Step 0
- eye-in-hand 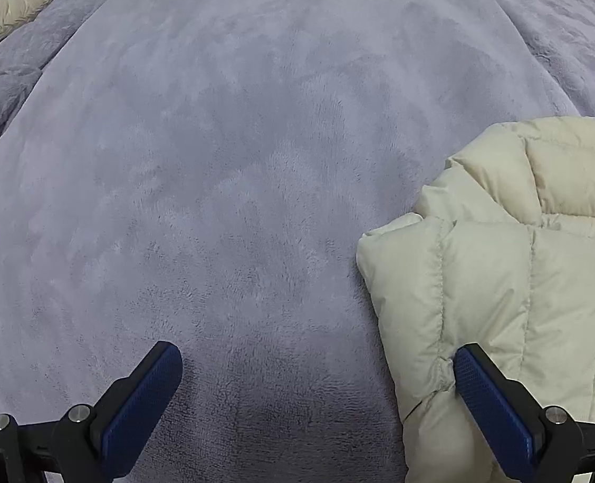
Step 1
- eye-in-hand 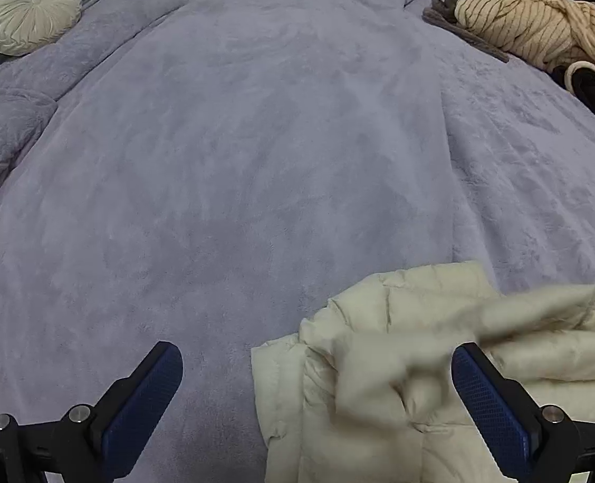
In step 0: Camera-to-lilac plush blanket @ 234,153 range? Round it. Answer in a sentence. I'd estimate 0.18m.
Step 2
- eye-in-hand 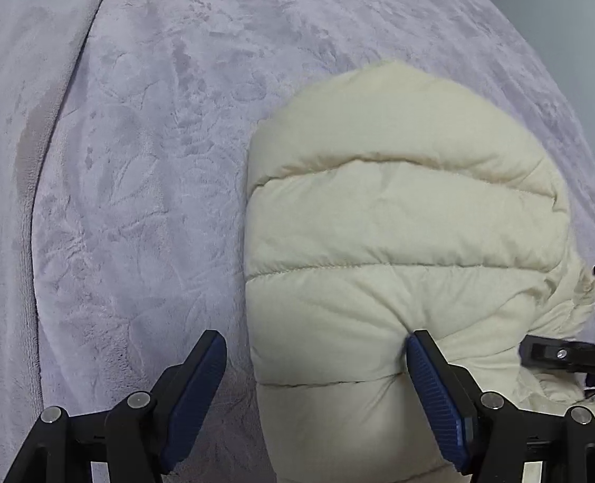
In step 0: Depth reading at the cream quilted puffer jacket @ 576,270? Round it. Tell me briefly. About 0.09m from the camera.
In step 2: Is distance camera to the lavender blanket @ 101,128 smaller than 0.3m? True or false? True
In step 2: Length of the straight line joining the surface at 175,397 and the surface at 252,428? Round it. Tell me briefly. Roughly 0.10m.
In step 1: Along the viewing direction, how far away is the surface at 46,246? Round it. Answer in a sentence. It's 0.30m away.
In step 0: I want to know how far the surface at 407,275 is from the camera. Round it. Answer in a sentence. The surface at 407,275 sits about 0.11m away.
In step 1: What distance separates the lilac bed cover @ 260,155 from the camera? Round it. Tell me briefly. Somewhere near 0.34m.
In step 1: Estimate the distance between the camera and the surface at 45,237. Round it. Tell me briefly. 0.30m.
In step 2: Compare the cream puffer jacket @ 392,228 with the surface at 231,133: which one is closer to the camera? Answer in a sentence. I'd say the cream puffer jacket @ 392,228.
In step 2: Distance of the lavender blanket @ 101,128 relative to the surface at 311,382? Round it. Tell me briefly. Around 0.20m, point to point.
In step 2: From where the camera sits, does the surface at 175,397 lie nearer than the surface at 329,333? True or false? True
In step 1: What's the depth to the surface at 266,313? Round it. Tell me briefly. Somewhere near 0.26m.
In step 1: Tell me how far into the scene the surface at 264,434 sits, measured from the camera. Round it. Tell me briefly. Somewhere near 0.19m.
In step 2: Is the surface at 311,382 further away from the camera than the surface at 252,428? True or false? False
